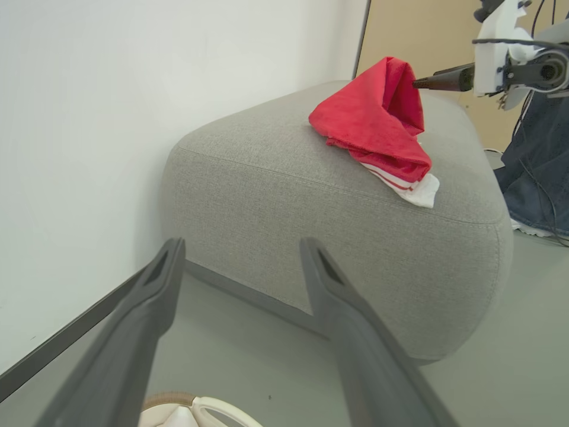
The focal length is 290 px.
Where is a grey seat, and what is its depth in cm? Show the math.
Location: (344, 196)
Endpoints: (174, 146), (512, 254)
Apparent size = √((512 − 174)² + (254 − 146)²) = 355 px
Actual size ≈ 51.9 cm
Depth = focal length × actual size ÷ apparent size = 290 × 51.9 ÷ 355 = 42.4 cm
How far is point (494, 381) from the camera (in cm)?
48.5
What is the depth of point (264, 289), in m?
0.498
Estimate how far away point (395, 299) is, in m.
0.385
